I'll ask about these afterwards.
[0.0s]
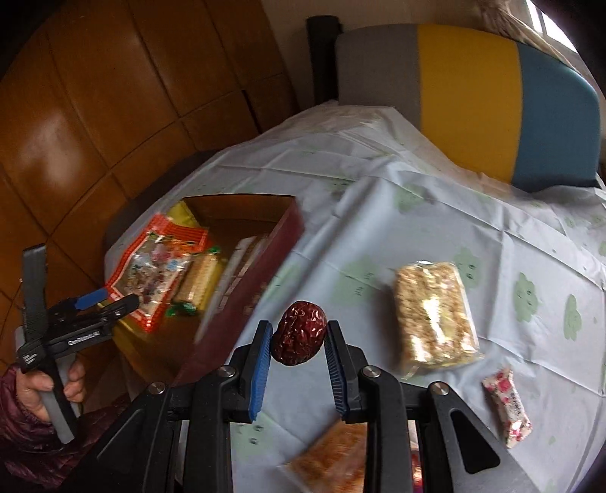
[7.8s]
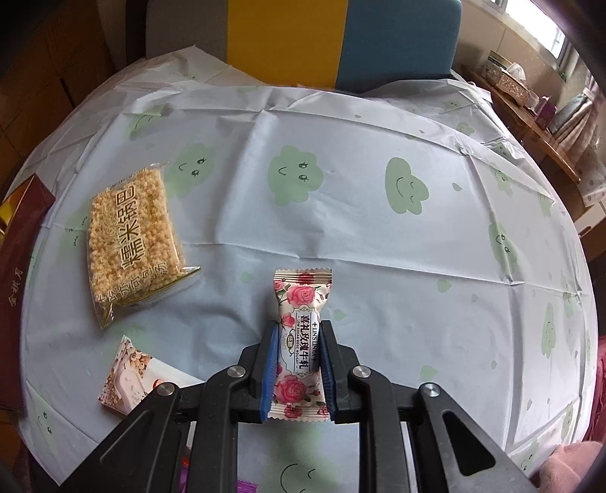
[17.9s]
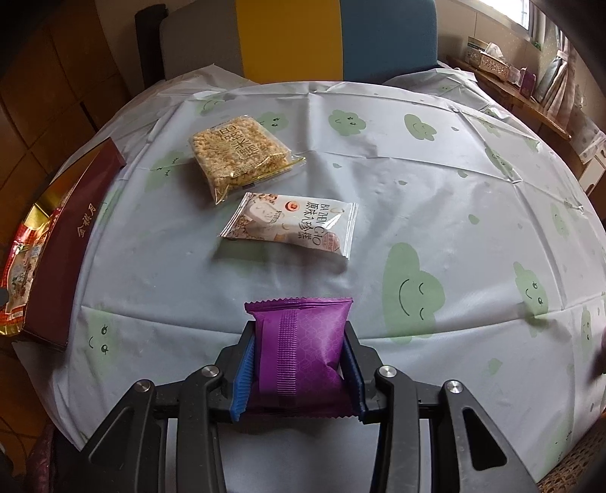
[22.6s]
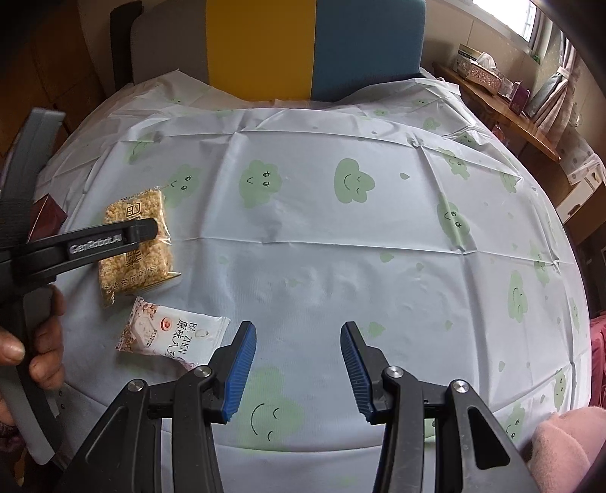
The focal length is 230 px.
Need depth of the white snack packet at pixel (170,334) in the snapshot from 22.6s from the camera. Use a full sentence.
The white snack packet at pixel (170,334) in the snapshot from 22.6s lies at roughly 0.144 meters from the camera.
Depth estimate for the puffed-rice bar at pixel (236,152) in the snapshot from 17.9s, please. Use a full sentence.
From where the picture was taken, the puffed-rice bar at pixel (236,152) in the snapshot from 17.9s is about 0.180 meters away.
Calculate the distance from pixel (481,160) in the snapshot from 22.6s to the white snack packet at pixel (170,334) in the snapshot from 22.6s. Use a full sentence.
Between pixel (481,160) in the snapshot from 22.6s and the white snack packet at pixel (170,334) in the snapshot from 22.6s, the distance is 0.475 meters.
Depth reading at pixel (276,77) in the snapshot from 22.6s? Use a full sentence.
The camera depth at pixel (276,77) in the snapshot from 22.6s is 0.596 meters.
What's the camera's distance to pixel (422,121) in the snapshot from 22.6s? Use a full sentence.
Pixel (422,121) in the snapshot from 22.6s is at a depth of 0.441 meters.
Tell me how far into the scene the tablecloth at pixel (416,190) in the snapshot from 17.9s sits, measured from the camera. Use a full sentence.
The tablecloth at pixel (416,190) in the snapshot from 17.9s has a depth from the camera of 0.174 meters.
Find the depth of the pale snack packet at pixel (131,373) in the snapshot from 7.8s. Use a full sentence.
The z-distance from the camera to the pale snack packet at pixel (131,373) in the snapshot from 7.8s is 0.098 meters.
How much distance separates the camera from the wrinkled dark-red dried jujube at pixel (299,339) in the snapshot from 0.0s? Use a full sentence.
The range from the camera to the wrinkled dark-red dried jujube at pixel (299,339) in the snapshot from 0.0s is 0.102 meters.
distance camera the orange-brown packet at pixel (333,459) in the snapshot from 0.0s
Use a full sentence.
The orange-brown packet at pixel (333,459) in the snapshot from 0.0s sits 0.125 meters from the camera.
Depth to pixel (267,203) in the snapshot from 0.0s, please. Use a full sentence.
The depth of pixel (267,203) in the snapshot from 0.0s is 0.320 meters.
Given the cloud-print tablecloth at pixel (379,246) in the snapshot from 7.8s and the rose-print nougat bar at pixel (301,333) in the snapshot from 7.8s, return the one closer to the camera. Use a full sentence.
Of the cloud-print tablecloth at pixel (379,246) in the snapshot from 7.8s and the rose-print nougat bar at pixel (301,333) in the snapshot from 7.8s, the one in front from the camera's view is the rose-print nougat bar.
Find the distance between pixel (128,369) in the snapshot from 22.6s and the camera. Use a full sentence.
Measured from the camera, pixel (128,369) in the snapshot from 22.6s is 0.138 meters away.
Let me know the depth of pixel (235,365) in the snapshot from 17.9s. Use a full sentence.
The depth of pixel (235,365) in the snapshot from 17.9s is 0.077 meters.
